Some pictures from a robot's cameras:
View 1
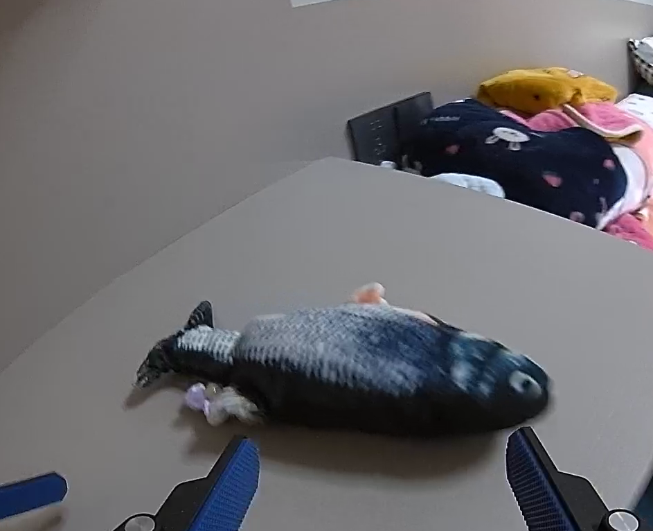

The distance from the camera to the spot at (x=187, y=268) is 43.2 cm.
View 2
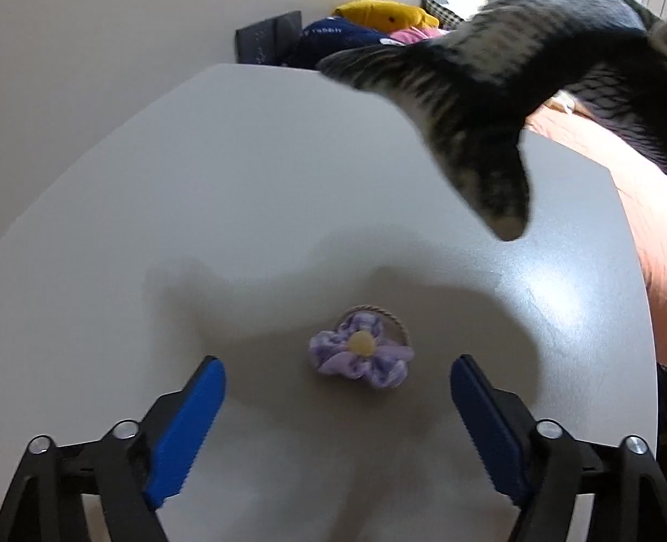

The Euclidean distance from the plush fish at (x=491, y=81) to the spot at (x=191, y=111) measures 29.7 cm.
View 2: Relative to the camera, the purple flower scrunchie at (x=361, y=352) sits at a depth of 13.5 cm.
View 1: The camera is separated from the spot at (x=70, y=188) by 39.8 cm.
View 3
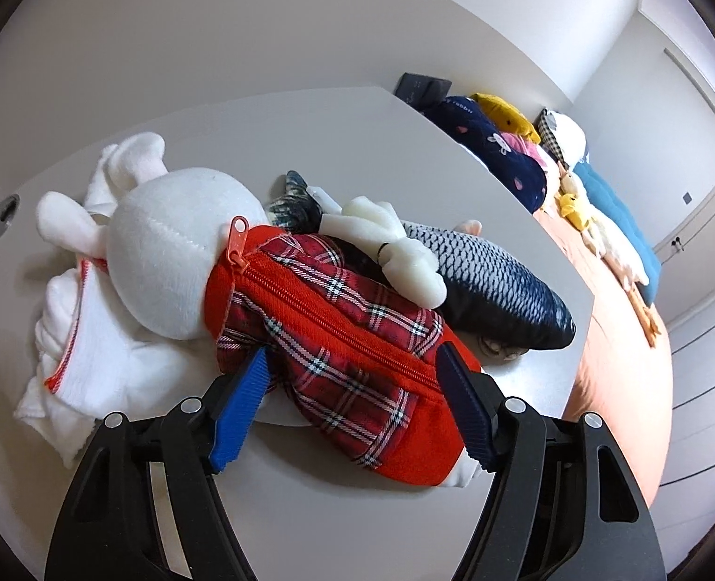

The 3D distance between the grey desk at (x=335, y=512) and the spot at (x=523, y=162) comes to 61.4 cm.
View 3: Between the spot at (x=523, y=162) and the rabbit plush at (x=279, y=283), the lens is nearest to the rabbit plush at (x=279, y=283).
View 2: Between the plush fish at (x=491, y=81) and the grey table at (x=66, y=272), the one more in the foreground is the plush fish.
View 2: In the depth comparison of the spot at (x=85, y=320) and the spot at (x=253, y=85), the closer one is the spot at (x=85, y=320).
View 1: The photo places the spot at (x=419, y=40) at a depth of 61.0 cm.
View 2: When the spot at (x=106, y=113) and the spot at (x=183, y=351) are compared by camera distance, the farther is the spot at (x=106, y=113).
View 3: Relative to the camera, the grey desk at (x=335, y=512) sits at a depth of 12.6 cm.
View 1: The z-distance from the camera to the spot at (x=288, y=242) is 41.5 cm.
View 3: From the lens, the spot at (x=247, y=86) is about 27.7 cm away.
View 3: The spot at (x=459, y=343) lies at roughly 16.1 cm from the camera.
